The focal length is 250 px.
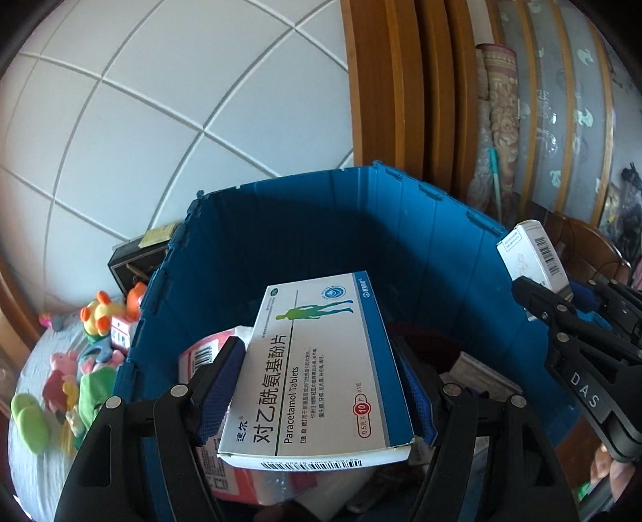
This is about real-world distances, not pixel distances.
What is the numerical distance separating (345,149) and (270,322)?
75.3 centimetres

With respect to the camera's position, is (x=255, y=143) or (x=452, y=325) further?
(x=255, y=143)

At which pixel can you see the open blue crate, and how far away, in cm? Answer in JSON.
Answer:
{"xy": [321, 225], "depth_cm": 56.8}

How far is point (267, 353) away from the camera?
0.361 ft

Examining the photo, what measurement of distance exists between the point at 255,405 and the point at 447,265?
34.4 cm

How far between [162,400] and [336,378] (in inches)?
2.60

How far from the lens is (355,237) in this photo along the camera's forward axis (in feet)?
1.97

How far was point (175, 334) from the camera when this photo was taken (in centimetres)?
19.9

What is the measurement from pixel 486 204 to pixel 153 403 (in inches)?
45.72

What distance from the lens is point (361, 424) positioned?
73 millimetres

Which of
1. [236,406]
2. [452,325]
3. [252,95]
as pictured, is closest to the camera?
[236,406]

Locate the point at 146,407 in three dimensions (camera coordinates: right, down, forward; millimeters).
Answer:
(-59, 46, 61)

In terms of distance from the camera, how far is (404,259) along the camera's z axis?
1.511ft

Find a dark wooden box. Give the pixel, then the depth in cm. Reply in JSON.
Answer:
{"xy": [133, 257], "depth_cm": 55.2}

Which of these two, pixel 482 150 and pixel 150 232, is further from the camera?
pixel 482 150

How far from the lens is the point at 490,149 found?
0.72 m

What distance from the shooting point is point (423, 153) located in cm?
65.4

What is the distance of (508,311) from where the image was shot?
23.0cm

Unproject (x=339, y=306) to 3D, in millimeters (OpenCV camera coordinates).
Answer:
(12, 17, 133)
